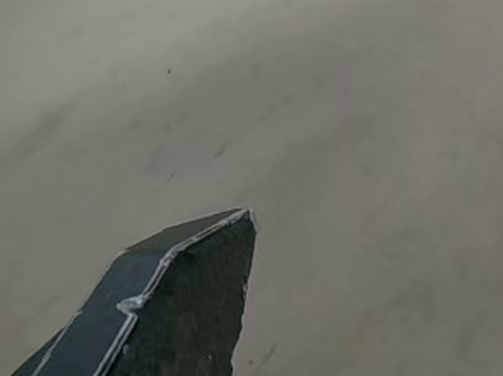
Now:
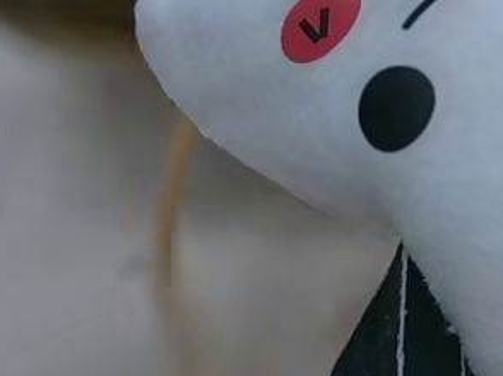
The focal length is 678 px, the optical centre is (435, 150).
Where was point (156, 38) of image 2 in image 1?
moved
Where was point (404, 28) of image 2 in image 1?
moved
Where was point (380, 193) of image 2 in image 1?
moved
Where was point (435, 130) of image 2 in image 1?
moved
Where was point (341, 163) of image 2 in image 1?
moved
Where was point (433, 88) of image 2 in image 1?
moved
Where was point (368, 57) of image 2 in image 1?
moved
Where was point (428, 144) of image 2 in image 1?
moved
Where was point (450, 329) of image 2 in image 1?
on the gripper
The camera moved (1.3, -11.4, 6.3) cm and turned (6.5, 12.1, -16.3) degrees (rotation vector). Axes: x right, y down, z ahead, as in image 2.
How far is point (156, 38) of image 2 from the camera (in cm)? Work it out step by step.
Match in image 1: it moved, so can't triangulate
Depth ≈ 10.0 cm
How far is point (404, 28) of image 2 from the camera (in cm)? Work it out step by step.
Match in image 1: it moved, so can't triangulate
Depth ≈ 7.5 cm
